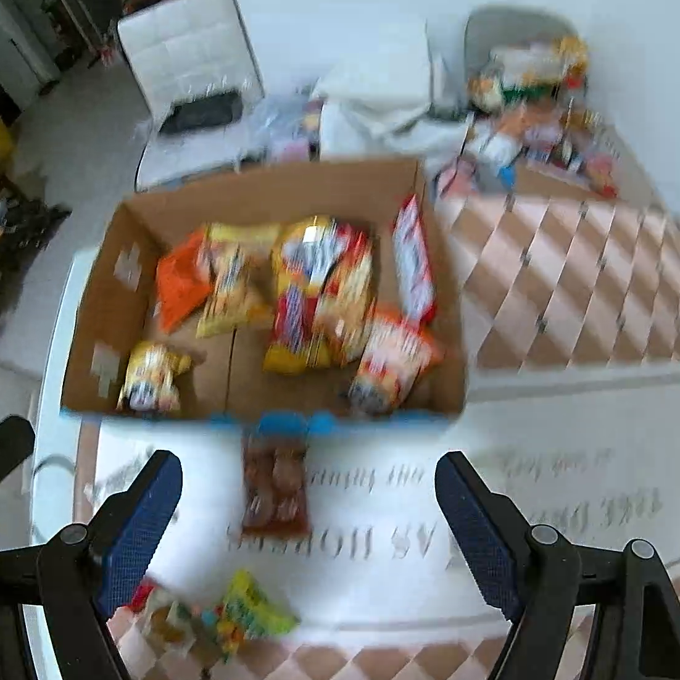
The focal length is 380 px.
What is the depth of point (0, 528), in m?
0.496
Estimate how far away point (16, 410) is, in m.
0.604
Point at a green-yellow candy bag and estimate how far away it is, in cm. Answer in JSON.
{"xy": [252, 611], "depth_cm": 28.8}
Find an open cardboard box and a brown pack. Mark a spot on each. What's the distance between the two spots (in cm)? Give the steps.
Open cardboard box: at (94, 330), depth ≈ 35.0 cm
Brown pack: at (276, 481), depth ≈ 34.3 cm
Offset in the image plane ≈ 23.8 cm
Depth offset = 35.0 - 34.3 = 0.7 cm
Straight-line distance = √(offset in the image plane² + depth offset²) = √(23.8² + 0.7²) = 23.8 cm
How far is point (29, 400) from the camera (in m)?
0.636
